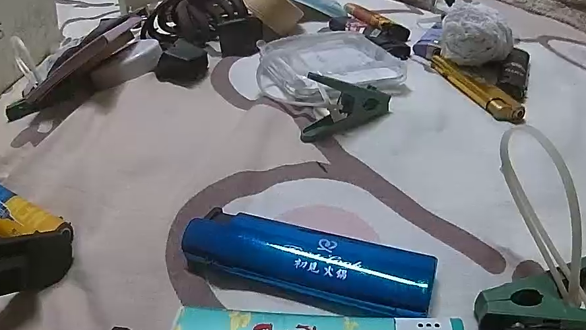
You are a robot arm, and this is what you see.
Q1. Would the green clip have to move leftward in the picture to reach its centre?
A1. yes

Q2. Someone sees this photo directly on a screen. Which half, left or right, should they look at to find the green clip?
A2. right

